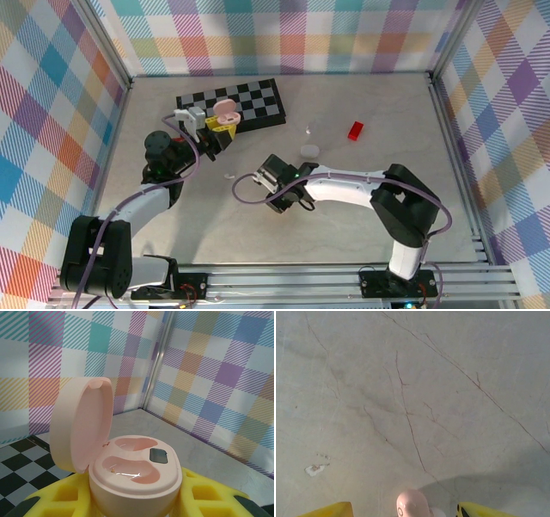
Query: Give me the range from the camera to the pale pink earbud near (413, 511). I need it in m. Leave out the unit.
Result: 0.109
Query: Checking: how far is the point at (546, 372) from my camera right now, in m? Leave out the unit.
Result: 0.126
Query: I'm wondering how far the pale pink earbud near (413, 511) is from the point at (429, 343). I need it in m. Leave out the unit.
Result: 0.083
